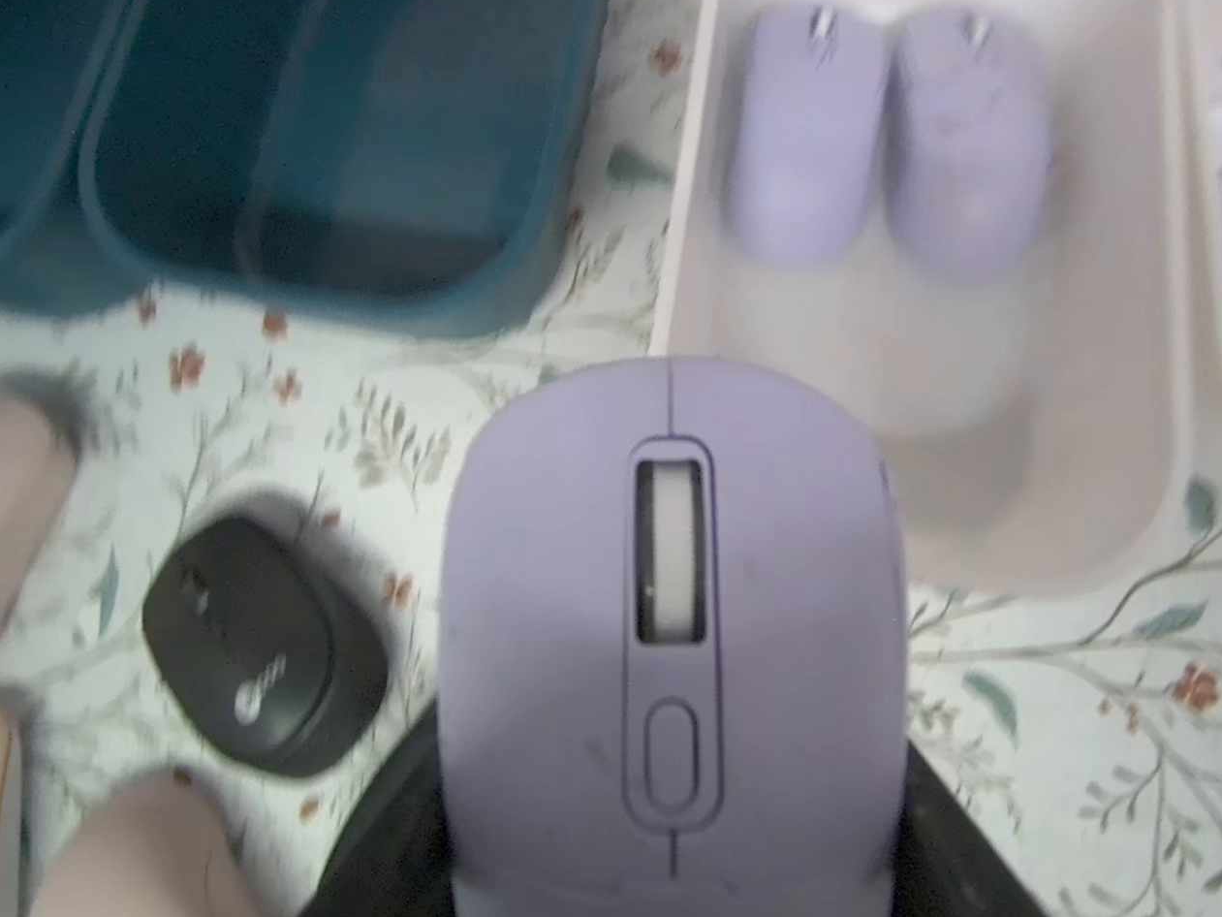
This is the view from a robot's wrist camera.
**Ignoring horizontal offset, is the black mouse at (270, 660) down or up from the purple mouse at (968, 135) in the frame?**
Down

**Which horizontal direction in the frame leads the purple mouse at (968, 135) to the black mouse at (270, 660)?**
Left

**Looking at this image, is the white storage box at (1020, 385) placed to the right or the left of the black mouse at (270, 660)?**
Right

